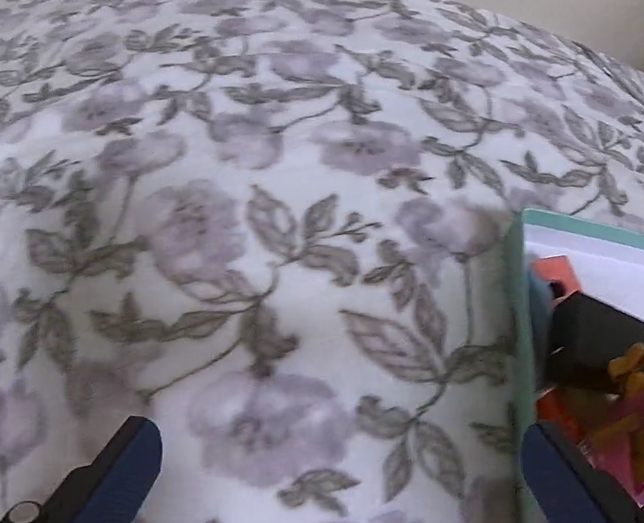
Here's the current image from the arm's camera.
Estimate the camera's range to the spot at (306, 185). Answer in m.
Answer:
It's roughly 0.273 m from the lens.
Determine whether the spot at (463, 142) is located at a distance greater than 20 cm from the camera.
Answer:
yes
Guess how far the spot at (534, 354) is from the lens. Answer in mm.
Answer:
About 209 mm.
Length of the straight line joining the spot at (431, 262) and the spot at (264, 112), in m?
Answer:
The distance is about 0.162 m.
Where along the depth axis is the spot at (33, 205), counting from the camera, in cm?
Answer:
About 25.5 cm.
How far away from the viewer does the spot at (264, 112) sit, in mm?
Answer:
306 mm, roughly.
